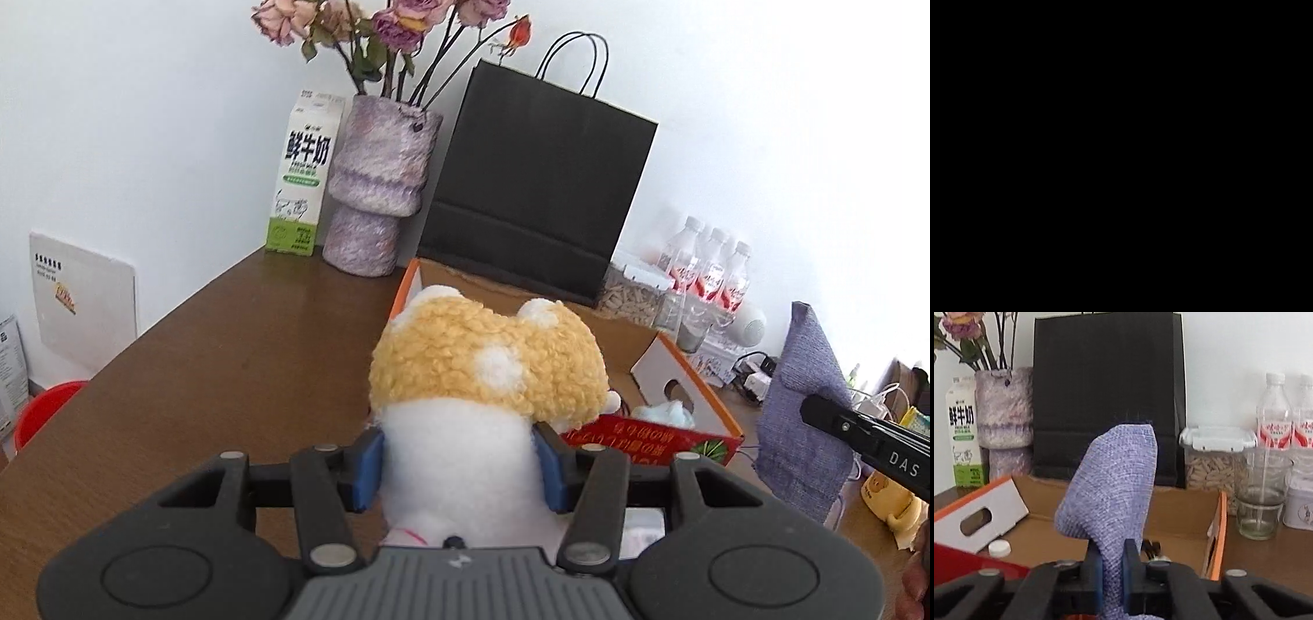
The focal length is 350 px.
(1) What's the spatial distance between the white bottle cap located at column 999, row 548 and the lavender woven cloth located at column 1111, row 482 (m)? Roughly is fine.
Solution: 0.36 m
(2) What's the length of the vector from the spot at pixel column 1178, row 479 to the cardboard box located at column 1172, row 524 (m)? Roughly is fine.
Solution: 0.10 m
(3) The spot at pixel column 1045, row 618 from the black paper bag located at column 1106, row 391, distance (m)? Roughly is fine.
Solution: 0.51 m
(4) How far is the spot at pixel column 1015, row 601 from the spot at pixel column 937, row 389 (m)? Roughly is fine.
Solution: 0.88 m
